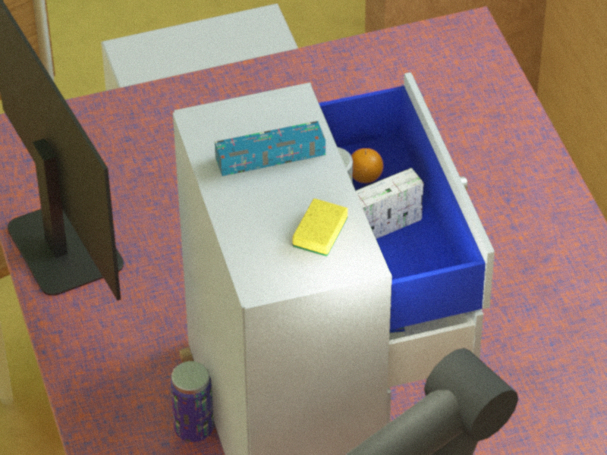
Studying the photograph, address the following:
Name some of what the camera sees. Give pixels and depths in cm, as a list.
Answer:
- jar (192,401): 401.4 cm
- box (270,148): 370.6 cm

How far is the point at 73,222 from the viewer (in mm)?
4274

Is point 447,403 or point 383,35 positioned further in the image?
point 383,35

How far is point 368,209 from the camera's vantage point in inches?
147.80

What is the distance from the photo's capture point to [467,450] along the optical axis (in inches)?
142.99

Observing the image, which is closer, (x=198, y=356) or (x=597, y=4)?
(x=198, y=356)

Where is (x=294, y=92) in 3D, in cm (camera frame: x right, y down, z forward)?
(-1.5, -22.9, 384.9)

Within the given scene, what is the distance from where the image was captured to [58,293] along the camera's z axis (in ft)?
14.248

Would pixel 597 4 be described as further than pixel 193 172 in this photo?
Yes

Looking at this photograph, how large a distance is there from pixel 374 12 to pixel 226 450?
194.9 centimetres

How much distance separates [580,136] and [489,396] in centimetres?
225.5

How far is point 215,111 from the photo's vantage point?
150.35 inches

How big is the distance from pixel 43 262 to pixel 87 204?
32.0 centimetres

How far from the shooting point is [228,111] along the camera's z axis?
3819mm

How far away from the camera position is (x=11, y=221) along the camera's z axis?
4.466 m

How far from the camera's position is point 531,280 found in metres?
4.366

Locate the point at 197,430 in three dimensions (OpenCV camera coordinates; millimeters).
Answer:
(-190, 364, 4078)

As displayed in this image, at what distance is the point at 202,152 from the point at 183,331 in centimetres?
62.3
